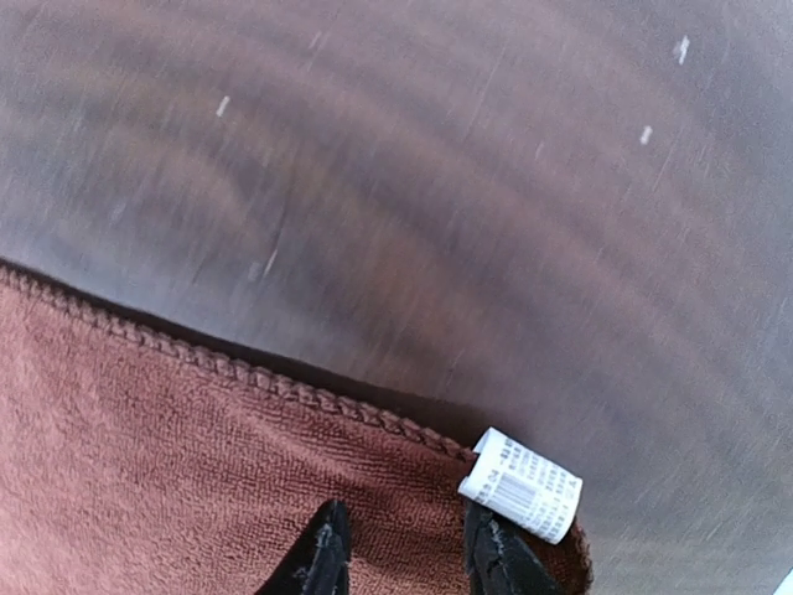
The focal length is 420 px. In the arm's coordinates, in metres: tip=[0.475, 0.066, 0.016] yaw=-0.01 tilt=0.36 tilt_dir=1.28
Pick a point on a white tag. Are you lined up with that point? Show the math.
White tag: pixel (518, 484)
Going straight down, the gripper lands at: (408, 515)
Offset right in the image ~ 0.022 m
Offset up in the image ~ 0.015 m
Image right, in the arm's axes = (cos(yaw), sin(yaw)) = (cos(-0.01), sin(-0.01)) = (1.000, -0.010)
Image up, in the arm's axes = (-sin(yaw), cos(yaw)) = (0.010, 1.000)
Move = offset right * image right + offset up * image up = 0.022 * (1.000, -0.010) + 0.015 * (0.010, 1.000) = (0.022, 0.015) m
Goal = tip + move = (0.475, 0.066) + (0.022, 0.015) = (0.497, 0.081) m
Distance to move = sqrt(0.022**2 + 0.015**2) = 0.027 m
Lined up (within 0.02 m)? 0.027 >= 0.02, so no
